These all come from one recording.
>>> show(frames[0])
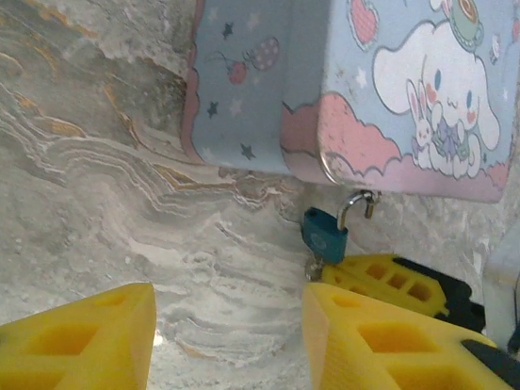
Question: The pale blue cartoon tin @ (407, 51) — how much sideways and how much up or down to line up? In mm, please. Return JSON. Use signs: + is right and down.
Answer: {"right_mm": 62, "down_mm": -51}

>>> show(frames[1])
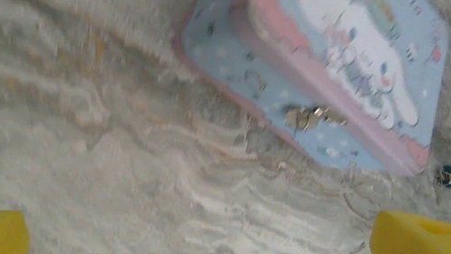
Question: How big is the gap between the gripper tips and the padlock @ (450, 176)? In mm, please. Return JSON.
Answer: {"result_mm": 441}

